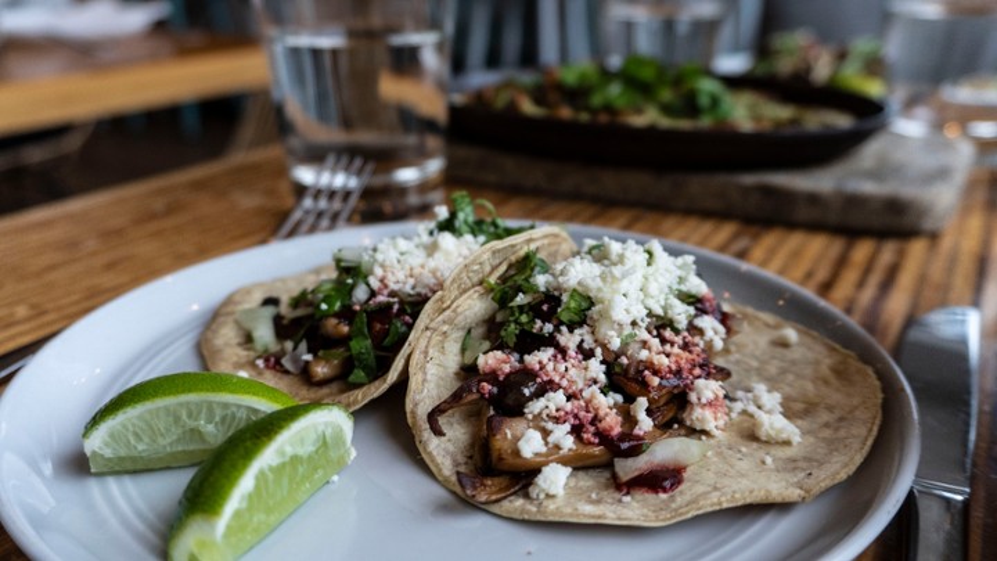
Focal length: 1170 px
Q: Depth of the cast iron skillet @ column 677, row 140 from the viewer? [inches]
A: 21.3 inches
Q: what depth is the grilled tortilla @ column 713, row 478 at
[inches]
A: 13.1 inches
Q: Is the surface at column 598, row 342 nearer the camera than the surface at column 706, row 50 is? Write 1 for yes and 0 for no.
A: 1
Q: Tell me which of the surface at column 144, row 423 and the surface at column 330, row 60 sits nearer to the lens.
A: the surface at column 144, row 423
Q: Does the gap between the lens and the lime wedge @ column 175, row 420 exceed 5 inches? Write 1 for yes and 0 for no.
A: 1
